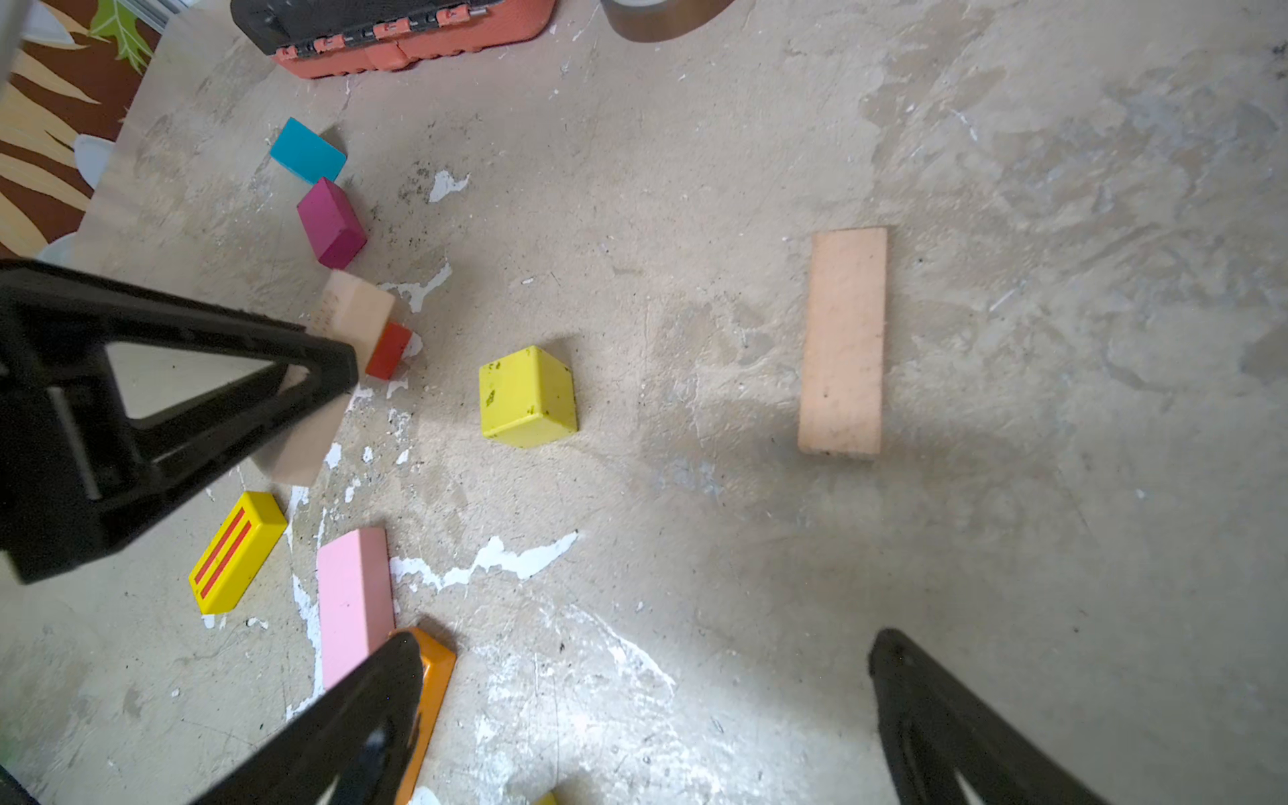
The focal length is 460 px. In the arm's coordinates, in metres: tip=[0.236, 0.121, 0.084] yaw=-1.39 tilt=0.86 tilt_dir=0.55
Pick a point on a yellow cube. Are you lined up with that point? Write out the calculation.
Yellow cube: at (525, 384)
Where the gripper would land if lowered straight down: (721, 618)
Gap right in the image ≈ -0.065 m
Gap up in the image ≈ 0.081 m
Image right, in the arm's axes = (cos(yaw), sin(yaw)) = (cos(-1.39), sin(-1.39)) = (0.180, -0.984)
Image up, in the arm's axes = (-sin(yaw), cos(yaw)) = (0.984, 0.180)
Move = gap right * image right + gap up * image up = -0.065 * (0.180, -0.984) + 0.081 * (0.984, 0.180) = (0.068, 0.079) m
Target = tip + move = (0.236, 0.121) + (0.068, 0.079) = (0.304, 0.200) m
Length of the move = sqrt(0.068^2 + 0.079^2) = 0.104 m
Lined up (within 0.02 m)? 0.104 >= 0.02, so no
